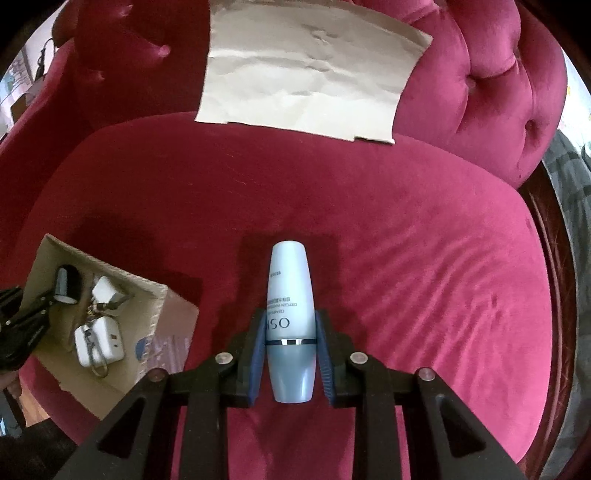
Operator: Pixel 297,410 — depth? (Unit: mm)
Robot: 162mm
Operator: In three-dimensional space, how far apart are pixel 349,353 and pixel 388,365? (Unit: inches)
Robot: 5.3in
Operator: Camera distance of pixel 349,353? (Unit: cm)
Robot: 8.0cm
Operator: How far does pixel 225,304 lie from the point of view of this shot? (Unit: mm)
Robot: 194mm
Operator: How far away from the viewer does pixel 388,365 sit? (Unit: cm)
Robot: 17.8cm
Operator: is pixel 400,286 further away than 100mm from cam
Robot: Yes
